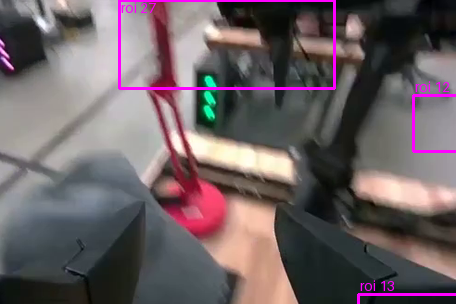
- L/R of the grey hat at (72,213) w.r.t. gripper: left
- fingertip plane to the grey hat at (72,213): 13 centimeters
